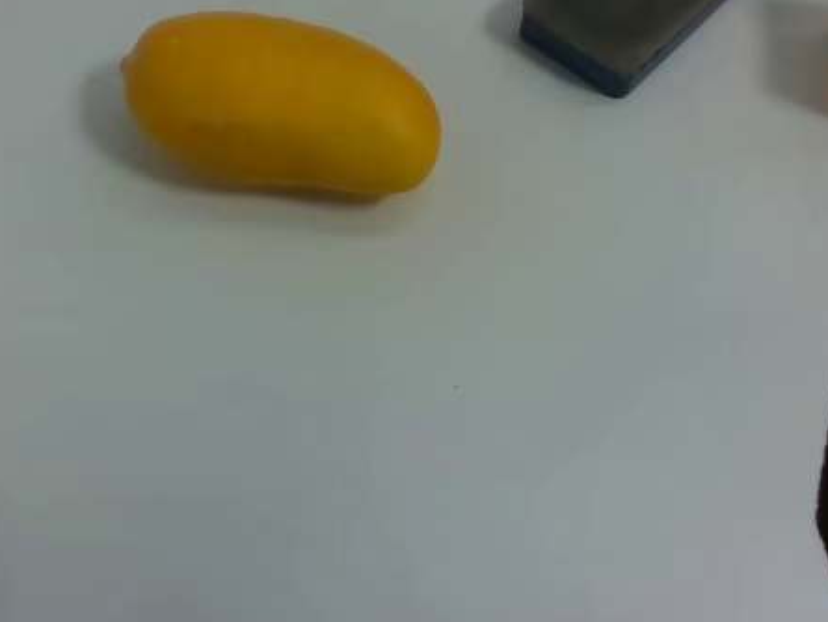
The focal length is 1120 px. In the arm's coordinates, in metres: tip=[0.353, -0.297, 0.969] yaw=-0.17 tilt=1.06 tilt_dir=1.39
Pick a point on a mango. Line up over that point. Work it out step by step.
Mango: pixel (281, 105)
Spot straight below the gripper: below the picture
Gap right in the picture ≈ -0.010 m
Gap up in the picture ≈ 0.151 m
Picture right, in the arm's axes = (cos(yaw), sin(yaw)) = (cos(-0.17), sin(-0.17)) = (0.986, -0.169)
Picture up, in the arm's axes = (-sin(yaw), cos(yaw)) = (0.169, 0.986)
Move = gap right * picture right + gap up * picture up = -0.010 * (0.986, -0.169) + 0.151 * (0.169, 0.986) = (0.016, 0.151) m
Target = tip + move = (0.353, -0.297) + (0.016, 0.151) = (0.369, -0.146) m
Distance to move = sqrt(0.016^2 + 0.151^2) = 0.152 m
Lined up already (within 0.02 m)? 0.152 >= 0.02, so no
